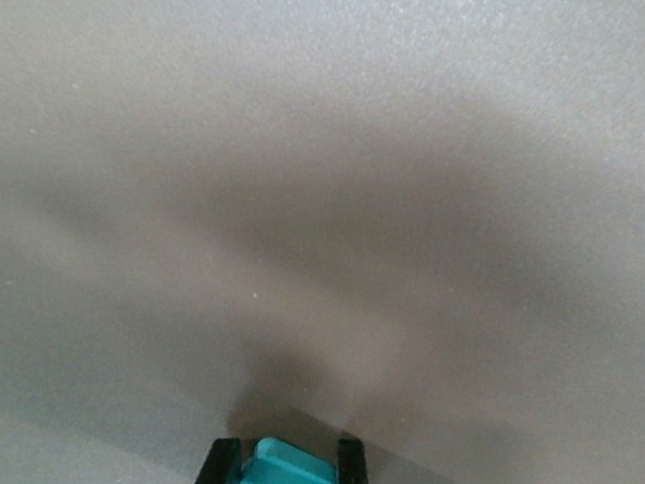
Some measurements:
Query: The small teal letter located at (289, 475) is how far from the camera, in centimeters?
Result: 14.9 cm
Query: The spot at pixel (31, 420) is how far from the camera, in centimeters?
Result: 16.2 cm
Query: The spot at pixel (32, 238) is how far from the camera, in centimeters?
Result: 14.4 cm
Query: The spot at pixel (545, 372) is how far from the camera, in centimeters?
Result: 14.2 cm
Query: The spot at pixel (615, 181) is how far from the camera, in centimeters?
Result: 12.7 cm
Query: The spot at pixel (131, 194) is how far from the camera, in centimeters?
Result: 13.8 cm
